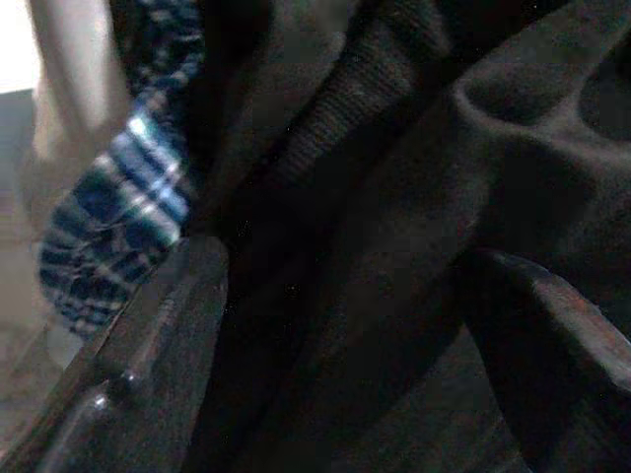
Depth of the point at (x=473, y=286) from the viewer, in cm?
8.9
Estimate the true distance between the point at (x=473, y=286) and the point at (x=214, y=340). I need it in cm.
5.8
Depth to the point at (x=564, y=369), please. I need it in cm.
6.4
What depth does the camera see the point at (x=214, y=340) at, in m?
0.082
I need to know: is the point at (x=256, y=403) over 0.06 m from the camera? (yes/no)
yes
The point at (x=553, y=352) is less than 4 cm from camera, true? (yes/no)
no
